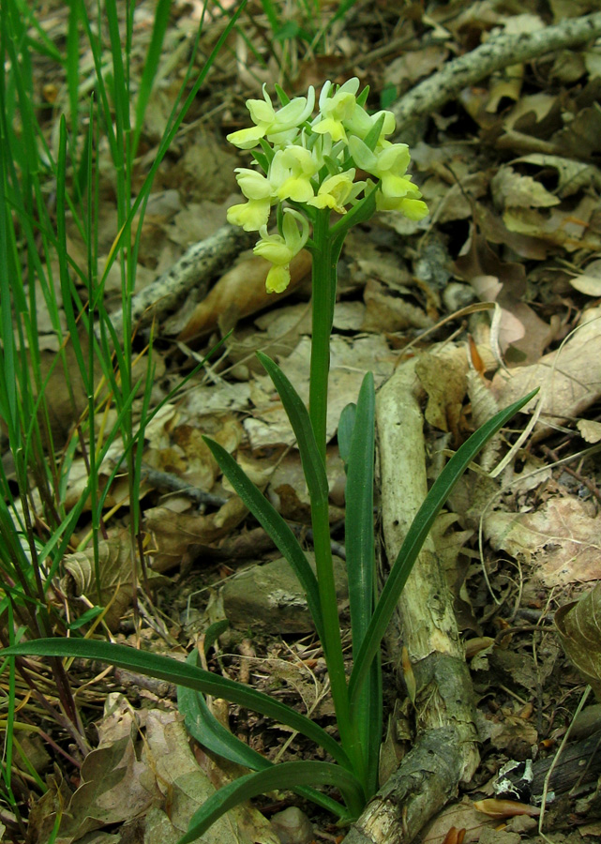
Where along the depth axis is the green leaf at (364, 569), counting from the camera? A rough figure will do.
Approximately 14 inches.
how long is the thing, the green leaf at (364, 569)
A rough figure will do.
About 6 inches, I think.
Which is further into the scene, the small stone at (275, 597) or the green stem at (319, 506)?
The small stone is the more distant one.
Before I go further, how long is the green stem at (319, 506)? A rough figure will do.
7 inches, roughly.
What would a ruler say the small stone at (275, 597) is, lengthwise? A rough figure will do.
It's 2 inches long.
